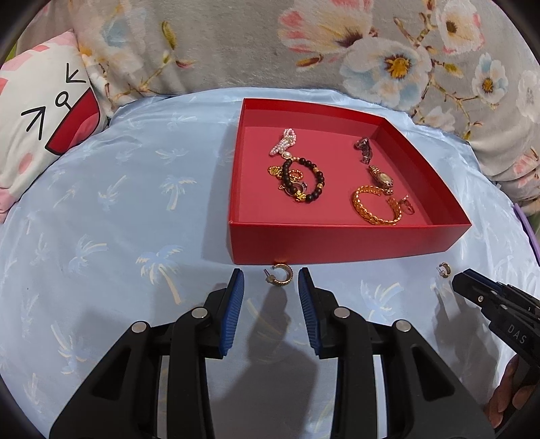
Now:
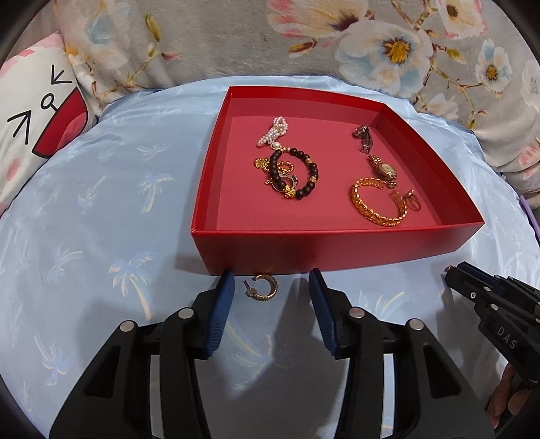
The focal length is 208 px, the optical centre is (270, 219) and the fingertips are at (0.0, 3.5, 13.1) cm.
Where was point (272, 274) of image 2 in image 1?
[288, 264]
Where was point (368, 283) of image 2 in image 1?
[368, 274]
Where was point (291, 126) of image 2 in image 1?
[299, 137]
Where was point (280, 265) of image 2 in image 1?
[296, 255]
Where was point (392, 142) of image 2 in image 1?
[389, 153]
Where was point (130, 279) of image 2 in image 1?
[159, 269]
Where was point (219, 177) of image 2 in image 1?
[239, 181]
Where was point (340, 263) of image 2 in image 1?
[345, 256]
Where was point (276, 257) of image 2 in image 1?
[292, 248]
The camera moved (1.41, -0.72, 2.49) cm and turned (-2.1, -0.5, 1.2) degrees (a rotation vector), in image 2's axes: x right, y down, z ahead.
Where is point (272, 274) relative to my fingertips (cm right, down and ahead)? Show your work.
Match in image 1: (288, 264)
Lens distortion: small
Without the rotation = (288, 264) rotated by (2.1, 0.5, -1.2) degrees = (291, 256)
Disparity in x = 291 - 272 = 19 px
Pixels from centre = 291 - 270 = 21 px
Depth = (focal length * move right - pixels from centre * move ahead) / disparity = (208 * 1.41 - 21 * 2.49) / 19 = (293.28 - 52.29) / 19 = 240.99 / 19 = 12.7 cm
Right of the camera: about 0.2 cm
Down from the camera: about 3.5 cm
From the fingertips = (right, down, depth) - fingertips = (0.2, 3.5, 12.7) - (0.0, 3.5, 13.1) = (0.2, 0.0, -0.4) cm
If I closed now, would that point be between the fingertips? yes
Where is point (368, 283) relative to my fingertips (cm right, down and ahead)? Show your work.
Match in image 1: (368, 274)
Lens distortion: large, but it mostly cancels out here
Without the rotation = (368, 274) rotated by (2.1, 0.5, -1.2) degrees = (370, 264)
Disparity in y = 264 - 283 = -19 px
Pixels from centre = 264 - 219 = 45 px
Depth = (focal length * move down - pixels from centre * move ahead) / disparity = (208 * (-0.72) - 45 * 2.49) / (-19) = (-149.76 - 112.05) / (-19) = -261.81 / (-19) = 13.8 cm
Right of the camera: about 7.4 cm
Down from the camera: about 4.8 cm
From the fingertips = (right, down, depth) - fingertips = (7.4, 4.8, 13.8) - (0.0, 3.5, 13.1) = (7.4, 1.3, 0.7) cm
If I closed now, would that point be between the fingertips? no
